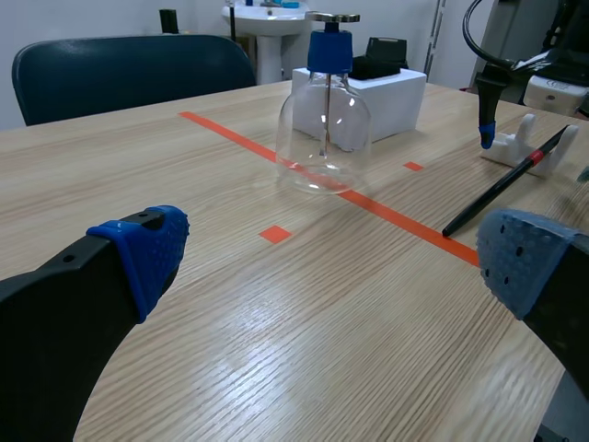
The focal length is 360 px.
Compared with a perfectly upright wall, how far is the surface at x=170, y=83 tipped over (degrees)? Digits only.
28
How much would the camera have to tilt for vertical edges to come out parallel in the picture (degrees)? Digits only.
33
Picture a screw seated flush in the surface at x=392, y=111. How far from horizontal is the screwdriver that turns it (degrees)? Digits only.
1
